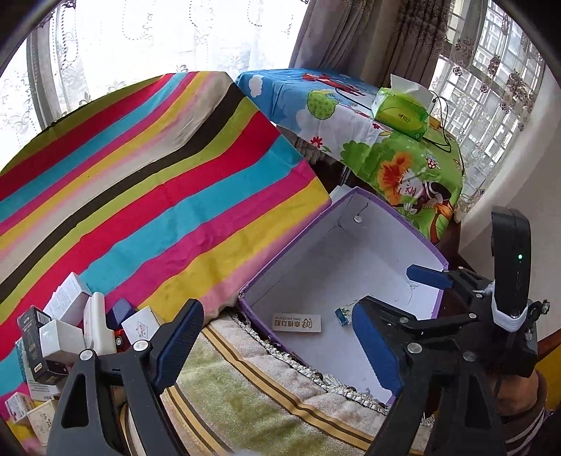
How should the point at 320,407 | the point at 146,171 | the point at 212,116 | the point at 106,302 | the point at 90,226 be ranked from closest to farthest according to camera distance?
the point at 320,407
the point at 106,302
the point at 90,226
the point at 146,171
the point at 212,116

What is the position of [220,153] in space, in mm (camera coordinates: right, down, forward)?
(-114, -181, 402)

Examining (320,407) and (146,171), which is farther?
(146,171)

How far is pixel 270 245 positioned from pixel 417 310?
11.96 inches

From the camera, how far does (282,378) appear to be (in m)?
0.157

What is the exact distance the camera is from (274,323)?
0.323 meters

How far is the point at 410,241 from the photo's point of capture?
365 mm

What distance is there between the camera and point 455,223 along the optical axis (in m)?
1.234

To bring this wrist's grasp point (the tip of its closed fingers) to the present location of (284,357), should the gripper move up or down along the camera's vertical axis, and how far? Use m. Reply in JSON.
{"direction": "down", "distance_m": 0.078}

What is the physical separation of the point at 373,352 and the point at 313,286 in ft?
1.003

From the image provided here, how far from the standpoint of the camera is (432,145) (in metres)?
0.426

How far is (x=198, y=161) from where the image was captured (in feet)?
1.265

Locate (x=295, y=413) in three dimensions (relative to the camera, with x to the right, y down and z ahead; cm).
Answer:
(1.4, 12.7, 12.4)

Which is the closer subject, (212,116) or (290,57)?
(212,116)

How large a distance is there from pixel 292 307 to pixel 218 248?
0.161 metres

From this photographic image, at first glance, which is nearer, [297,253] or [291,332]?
[291,332]

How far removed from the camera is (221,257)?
0.274 m

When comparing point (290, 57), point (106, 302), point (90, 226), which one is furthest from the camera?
point (290, 57)

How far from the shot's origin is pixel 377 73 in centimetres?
85.6

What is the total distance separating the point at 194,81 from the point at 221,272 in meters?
0.452

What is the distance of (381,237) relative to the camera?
1.358ft

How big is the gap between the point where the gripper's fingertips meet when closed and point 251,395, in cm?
8.6

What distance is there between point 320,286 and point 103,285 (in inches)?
13.97

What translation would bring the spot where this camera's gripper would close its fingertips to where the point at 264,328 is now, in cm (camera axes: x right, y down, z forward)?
(-1.3, 5.9, 9.3)

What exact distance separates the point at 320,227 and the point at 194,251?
212 millimetres

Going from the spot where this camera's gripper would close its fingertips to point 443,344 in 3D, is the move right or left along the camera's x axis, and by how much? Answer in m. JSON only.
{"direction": "right", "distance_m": 0.076}

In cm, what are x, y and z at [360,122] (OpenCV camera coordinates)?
(18.8, -26.8, 40.4)
